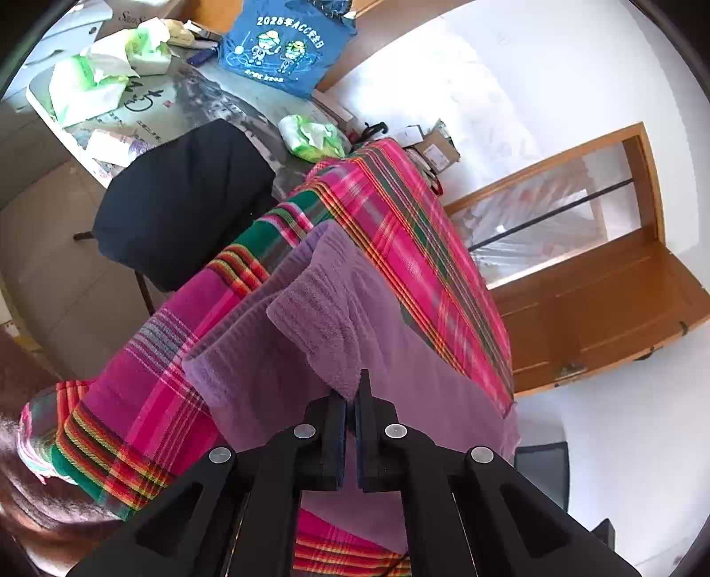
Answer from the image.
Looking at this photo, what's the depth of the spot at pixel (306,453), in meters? 0.074 m
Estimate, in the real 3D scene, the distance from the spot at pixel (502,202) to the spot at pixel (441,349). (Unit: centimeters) 164.7 cm
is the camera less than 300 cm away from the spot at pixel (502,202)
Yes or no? yes
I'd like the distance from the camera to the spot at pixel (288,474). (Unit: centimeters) 6.0 cm
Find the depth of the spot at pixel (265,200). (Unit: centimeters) 34.5 cm
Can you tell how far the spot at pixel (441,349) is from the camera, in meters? 0.367 m
